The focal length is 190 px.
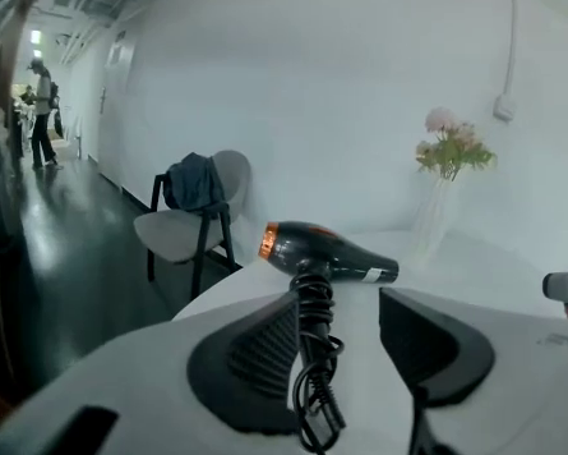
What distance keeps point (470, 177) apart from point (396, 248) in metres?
0.550

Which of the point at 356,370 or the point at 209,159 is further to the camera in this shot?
the point at 209,159

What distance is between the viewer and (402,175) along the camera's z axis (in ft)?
2.240

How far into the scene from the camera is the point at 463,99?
443 mm

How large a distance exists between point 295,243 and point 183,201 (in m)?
0.983

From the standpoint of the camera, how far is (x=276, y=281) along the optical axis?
1.026ft

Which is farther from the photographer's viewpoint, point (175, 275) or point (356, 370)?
point (175, 275)

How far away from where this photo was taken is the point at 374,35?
0.515m

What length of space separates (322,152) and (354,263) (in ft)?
2.191

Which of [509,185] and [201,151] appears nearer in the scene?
[509,185]

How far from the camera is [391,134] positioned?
0.647m

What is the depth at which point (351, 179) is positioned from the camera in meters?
0.794

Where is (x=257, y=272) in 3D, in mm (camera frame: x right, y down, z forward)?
(-45, 74, 324)

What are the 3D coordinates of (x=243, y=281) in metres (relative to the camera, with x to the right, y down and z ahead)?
(-0.064, 0.083, 0.303)

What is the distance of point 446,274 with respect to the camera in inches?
14.27

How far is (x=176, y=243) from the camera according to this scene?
83.4 cm

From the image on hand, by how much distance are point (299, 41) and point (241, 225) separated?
1045 mm

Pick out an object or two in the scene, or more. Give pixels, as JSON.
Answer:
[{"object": "cord", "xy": [314, 348]}]
